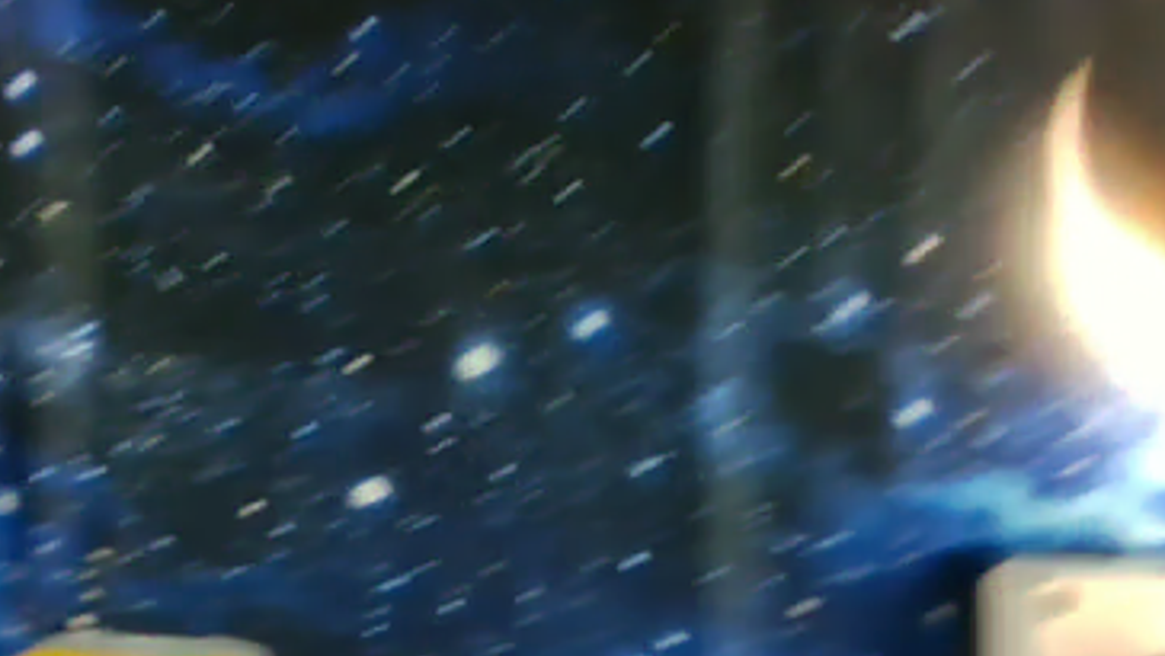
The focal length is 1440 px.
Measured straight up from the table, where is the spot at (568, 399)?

about 0.000 meters

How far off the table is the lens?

about 0.420 meters

